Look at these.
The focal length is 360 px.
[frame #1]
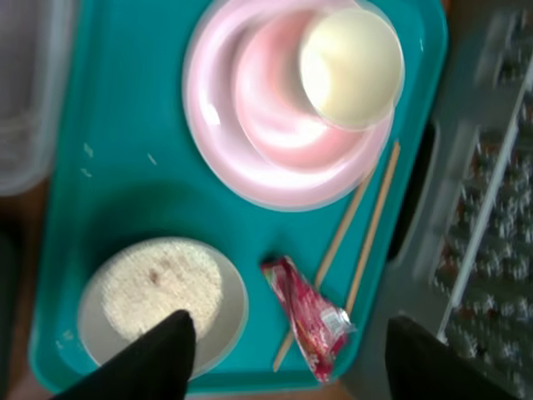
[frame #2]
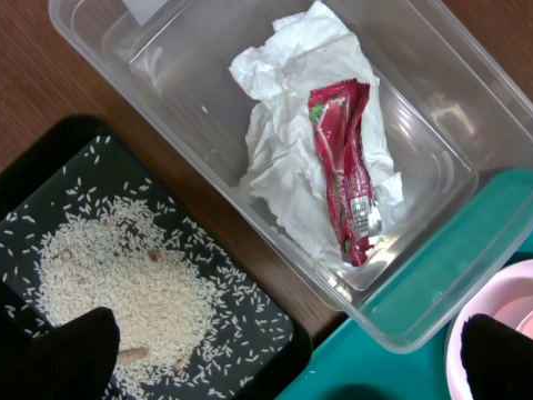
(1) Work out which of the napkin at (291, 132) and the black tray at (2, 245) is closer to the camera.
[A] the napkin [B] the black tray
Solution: A
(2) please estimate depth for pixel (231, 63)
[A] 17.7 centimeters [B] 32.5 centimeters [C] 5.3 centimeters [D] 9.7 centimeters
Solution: B
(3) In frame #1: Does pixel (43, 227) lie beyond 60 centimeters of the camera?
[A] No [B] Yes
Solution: A
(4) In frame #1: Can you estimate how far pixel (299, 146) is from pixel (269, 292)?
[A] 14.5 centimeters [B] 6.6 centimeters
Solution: A
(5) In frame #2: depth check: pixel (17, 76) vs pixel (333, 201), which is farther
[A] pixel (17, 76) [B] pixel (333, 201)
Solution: A
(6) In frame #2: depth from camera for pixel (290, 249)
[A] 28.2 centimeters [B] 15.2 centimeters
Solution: A
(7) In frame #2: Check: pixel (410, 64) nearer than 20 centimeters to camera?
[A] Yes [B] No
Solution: B
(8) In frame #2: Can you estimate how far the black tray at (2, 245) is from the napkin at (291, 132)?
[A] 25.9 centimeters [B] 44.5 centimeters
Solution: A
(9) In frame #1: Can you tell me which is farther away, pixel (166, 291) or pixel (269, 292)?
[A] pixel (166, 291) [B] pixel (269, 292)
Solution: B
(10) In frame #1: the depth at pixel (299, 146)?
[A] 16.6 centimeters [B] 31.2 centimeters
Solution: B
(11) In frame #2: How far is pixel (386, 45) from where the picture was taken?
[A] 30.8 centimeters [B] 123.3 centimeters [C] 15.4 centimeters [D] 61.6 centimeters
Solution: A
